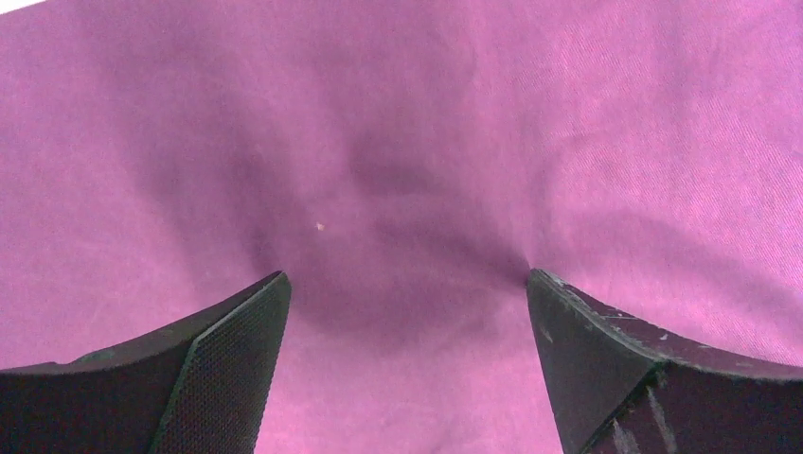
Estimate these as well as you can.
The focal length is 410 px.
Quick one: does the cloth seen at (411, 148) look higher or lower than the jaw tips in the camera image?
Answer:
higher
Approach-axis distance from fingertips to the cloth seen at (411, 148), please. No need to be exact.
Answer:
3 cm
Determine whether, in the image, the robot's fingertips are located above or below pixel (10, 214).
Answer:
below
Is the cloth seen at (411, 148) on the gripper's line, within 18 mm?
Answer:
no
